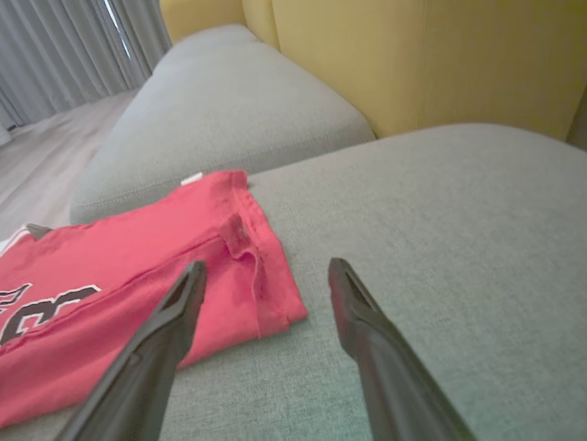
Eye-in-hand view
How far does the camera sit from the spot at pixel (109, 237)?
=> 28.6cm.
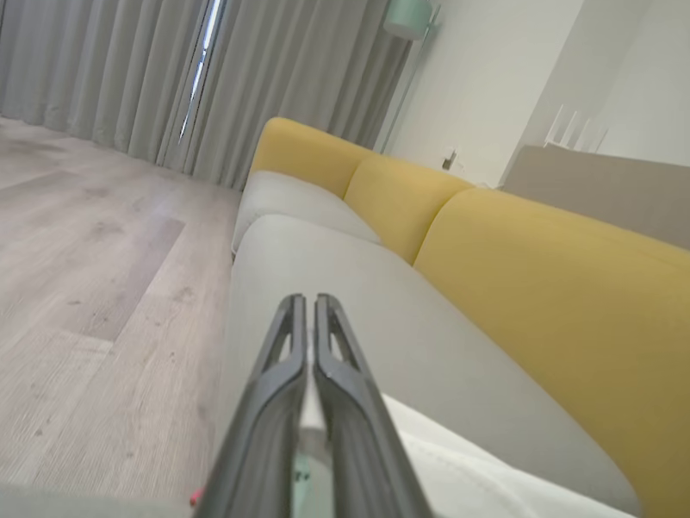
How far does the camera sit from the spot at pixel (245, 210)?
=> 170.6cm.
